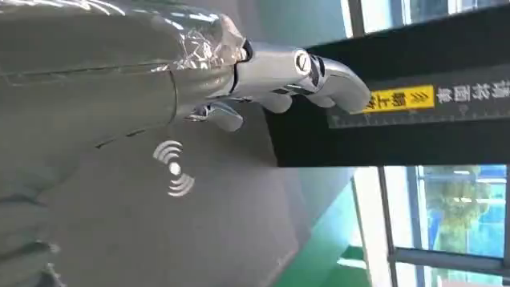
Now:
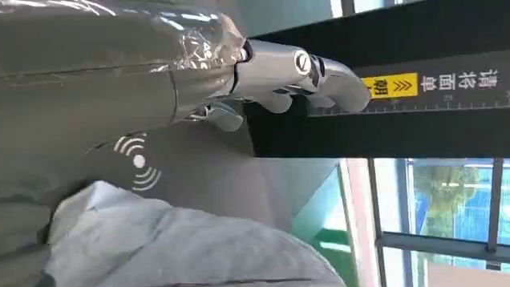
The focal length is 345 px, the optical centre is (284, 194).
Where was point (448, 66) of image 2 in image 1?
[461, 78]
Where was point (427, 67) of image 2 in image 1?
[442, 80]
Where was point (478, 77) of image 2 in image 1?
[491, 88]
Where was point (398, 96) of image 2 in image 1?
[415, 107]
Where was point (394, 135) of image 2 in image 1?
[412, 144]
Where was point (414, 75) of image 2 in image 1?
[430, 87]
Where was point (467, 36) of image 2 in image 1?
[481, 51]
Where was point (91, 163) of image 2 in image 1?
[134, 170]
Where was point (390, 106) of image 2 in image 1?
[407, 116]
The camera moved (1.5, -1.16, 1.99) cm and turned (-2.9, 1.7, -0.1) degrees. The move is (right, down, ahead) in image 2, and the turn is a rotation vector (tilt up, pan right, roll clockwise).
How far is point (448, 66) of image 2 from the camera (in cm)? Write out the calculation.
Same point in image 1: (461, 78)
Lens distortion: small
Without the rotation = (461, 78) rotated by (2.9, -1.7, 0.1) degrees = (452, 60)
Disparity in y = 60 - 66 = -6 px, too small to triangulate
Depth ≈ 29.1 cm
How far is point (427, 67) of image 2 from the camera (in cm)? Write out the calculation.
Same point in image 1: (442, 80)
Lens distortion: small
Without the rotation = (442, 80) rotated by (2.9, -1.7, 0.1) degrees = (433, 62)
Disparity in x = 433 - 427 = 6 px, too small to triangulate
Depth ≈ 30.0 cm
